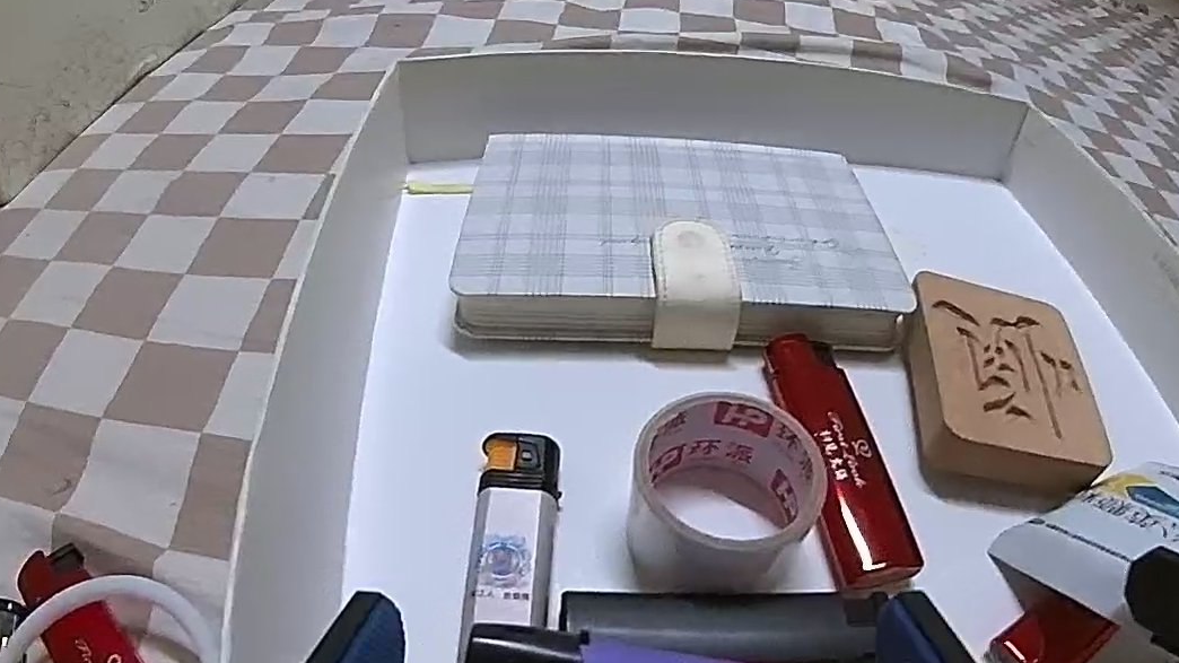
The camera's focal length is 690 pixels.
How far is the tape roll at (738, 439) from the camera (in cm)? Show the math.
True size ≈ 4.7 cm
Edge pixels: (718, 590), (738, 395)
Size in pixels = √((738 - 718)² + (590 - 395)²) = 196 px
Depth = focal length · true size / size in pixels = 690 · 4.7 / 196 = 16.5 cm
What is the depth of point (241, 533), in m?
0.110
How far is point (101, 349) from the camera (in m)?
0.189
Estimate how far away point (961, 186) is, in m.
0.309
